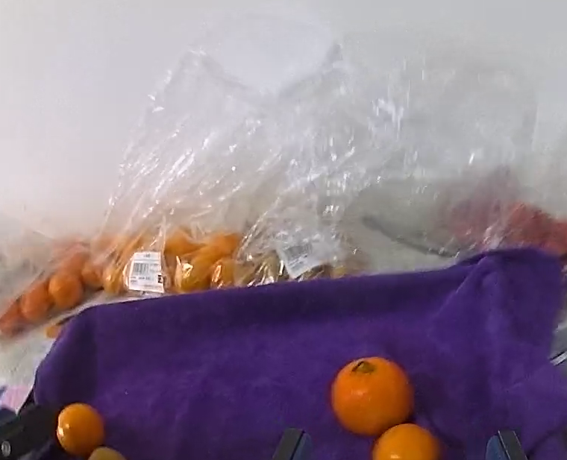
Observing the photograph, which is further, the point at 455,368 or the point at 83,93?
the point at 83,93

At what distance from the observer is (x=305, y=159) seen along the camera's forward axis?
379 mm

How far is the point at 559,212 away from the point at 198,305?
31.8cm

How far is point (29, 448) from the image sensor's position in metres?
0.17

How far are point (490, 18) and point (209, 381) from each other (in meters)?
0.41

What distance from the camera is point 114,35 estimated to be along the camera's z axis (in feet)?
1.47

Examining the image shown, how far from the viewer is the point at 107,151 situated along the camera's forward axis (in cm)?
49.8

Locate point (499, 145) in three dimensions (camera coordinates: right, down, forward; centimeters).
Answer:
(13.8, -6.1, 27.8)

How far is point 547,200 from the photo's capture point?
366 millimetres

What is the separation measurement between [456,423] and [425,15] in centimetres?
36.8

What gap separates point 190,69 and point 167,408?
25.9cm

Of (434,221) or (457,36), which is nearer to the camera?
(434,221)

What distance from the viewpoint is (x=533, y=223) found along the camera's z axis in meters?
0.35

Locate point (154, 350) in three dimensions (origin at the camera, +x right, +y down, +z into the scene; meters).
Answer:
(-0.102, 0.087, 0.339)

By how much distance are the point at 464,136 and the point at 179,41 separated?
1.018ft

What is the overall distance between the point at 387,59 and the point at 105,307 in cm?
33.8

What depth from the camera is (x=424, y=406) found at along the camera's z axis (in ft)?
0.76

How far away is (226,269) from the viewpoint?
0.41 metres

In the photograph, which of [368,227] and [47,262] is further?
[47,262]

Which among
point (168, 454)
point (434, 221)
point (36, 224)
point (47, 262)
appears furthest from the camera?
point (36, 224)

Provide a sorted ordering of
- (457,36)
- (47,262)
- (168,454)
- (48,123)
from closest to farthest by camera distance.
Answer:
(168,454)
(457,36)
(47,262)
(48,123)

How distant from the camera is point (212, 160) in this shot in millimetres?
426

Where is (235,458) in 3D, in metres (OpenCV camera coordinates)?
(-0.032, 0.124, 0.234)
